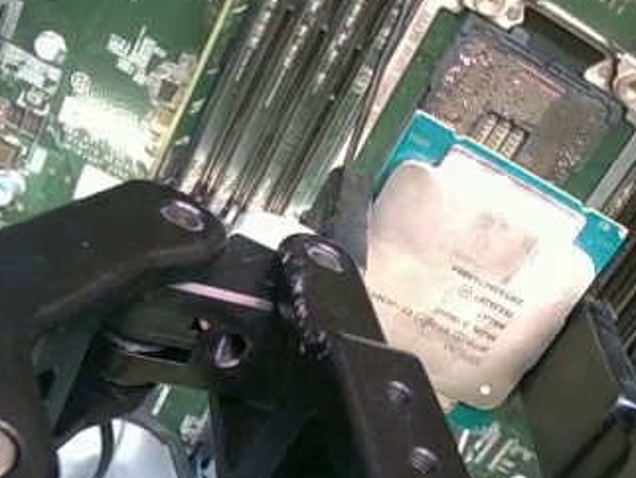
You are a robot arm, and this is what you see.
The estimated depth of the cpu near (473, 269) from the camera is 5.5 inches.
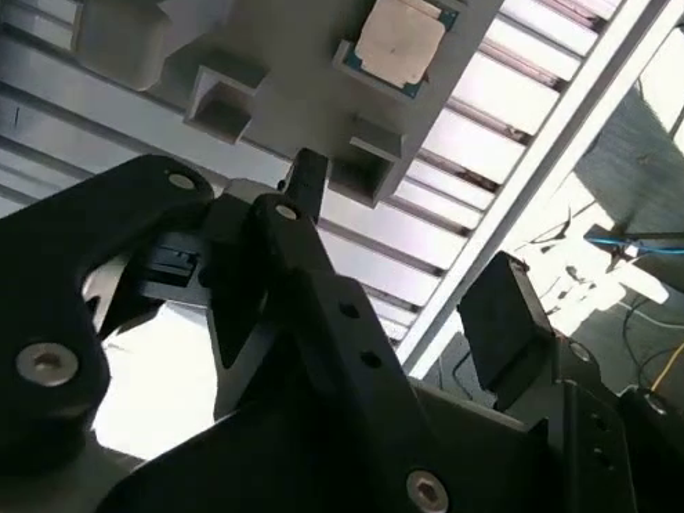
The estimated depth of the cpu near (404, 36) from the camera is 12.1 inches.
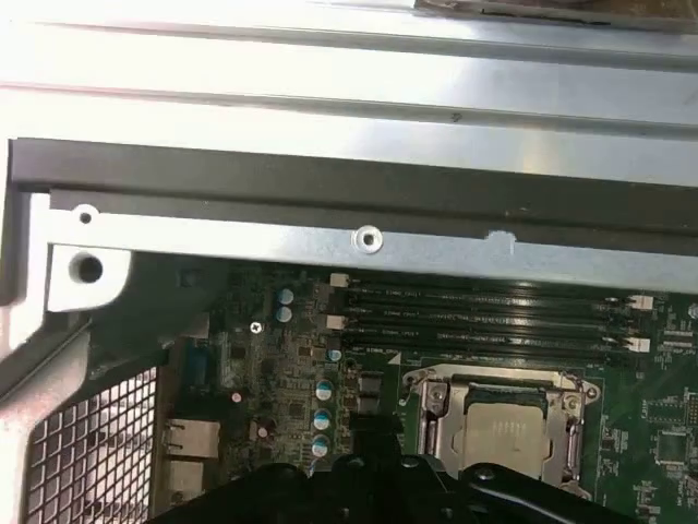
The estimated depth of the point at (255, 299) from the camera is 9.0 inches.
